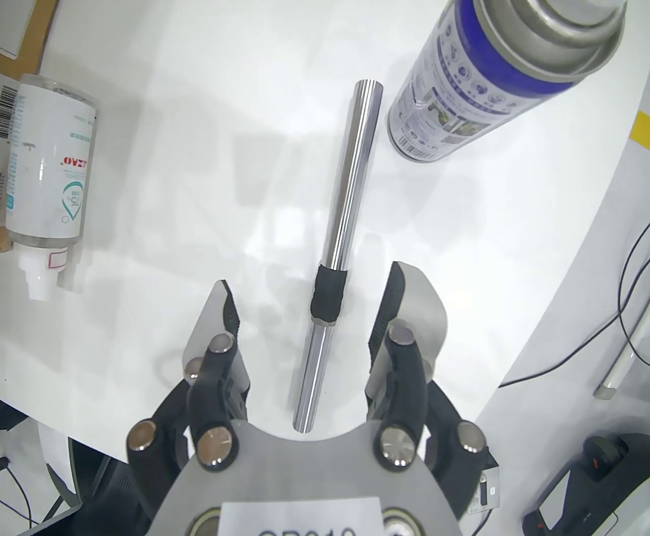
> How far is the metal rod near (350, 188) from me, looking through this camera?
From the lens, the metal rod near (350, 188) is about 139 millimeters away.
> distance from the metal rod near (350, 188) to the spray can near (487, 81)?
The Euclidean distance from the metal rod near (350, 188) to the spray can near (487, 81) measures 82 millimeters.
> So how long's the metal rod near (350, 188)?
The overall length of the metal rod near (350, 188) works out to 229 millimeters.
